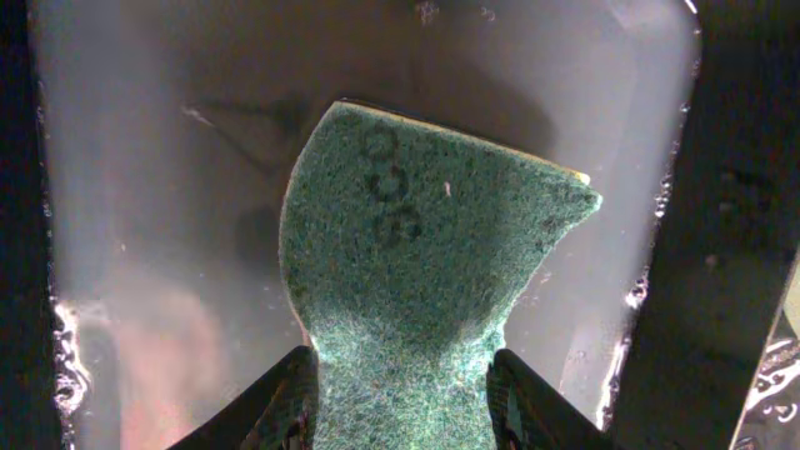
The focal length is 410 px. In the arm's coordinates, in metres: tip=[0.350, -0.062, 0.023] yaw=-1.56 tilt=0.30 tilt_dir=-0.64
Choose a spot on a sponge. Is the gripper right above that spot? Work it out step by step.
Sponge: pixel (413, 261)
Where the gripper would land: (394, 352)
Offset right in the image ≈ 0.005 m
Offset up in the image ≈ 0.023 m
Image right, in the arm's axes = (cos(yaw), sin(yaw)) = (cos(-1.56), sin(-1.56)) = (0.011, -1.000)
Image up, in the arm's axes = (-sin(yaw), cos(yaw)) = (1.000, 0.011)
Move = offset right × image right + offset up × image up = 0.005 × (0.011, -1.000) + 0.023 × (1.000, 0.011) = (0.023, -0.005) m
Goal = tip + move = (0.350, -0.062) + (0.023, -0.005) = (0.373, -0.067) m
Length of the move = √(0.023² + (-0.005)²) = 0.024 m
Lined up (within 0.02 m)? 0.024 ≥ 0.02, so no
